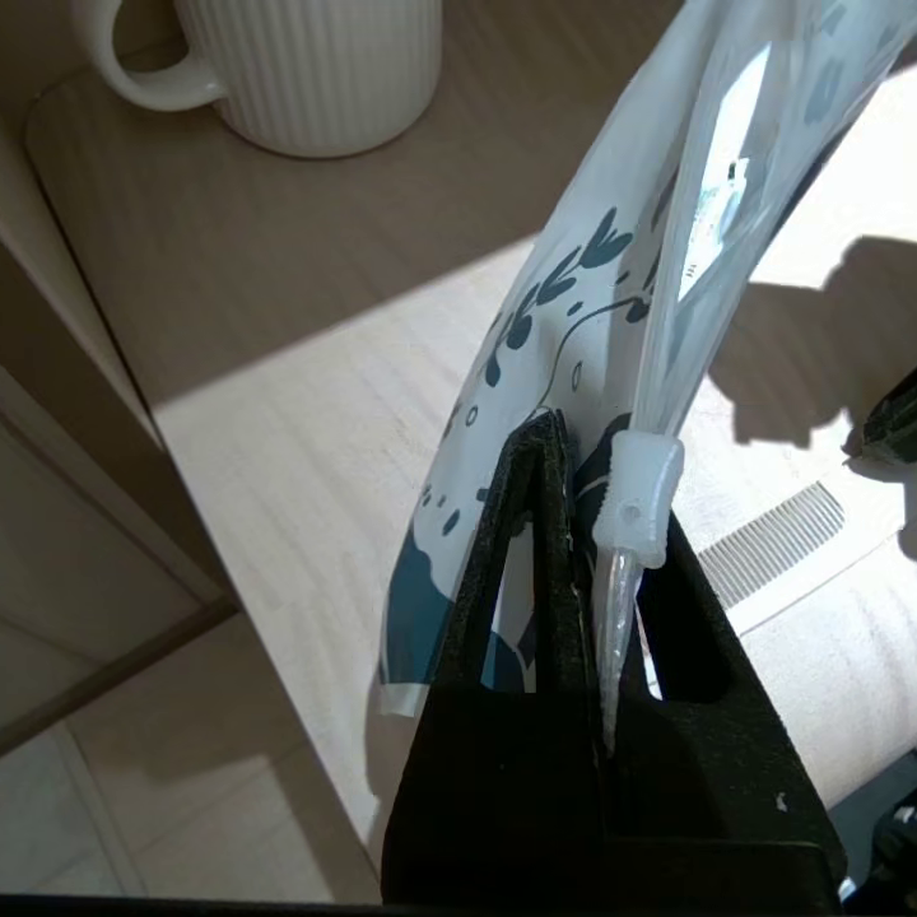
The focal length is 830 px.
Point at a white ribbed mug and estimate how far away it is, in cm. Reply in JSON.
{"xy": [311, 71], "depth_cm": 27.2}
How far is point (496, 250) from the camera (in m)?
0.295
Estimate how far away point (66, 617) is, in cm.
77.8
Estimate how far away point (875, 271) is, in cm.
30.1
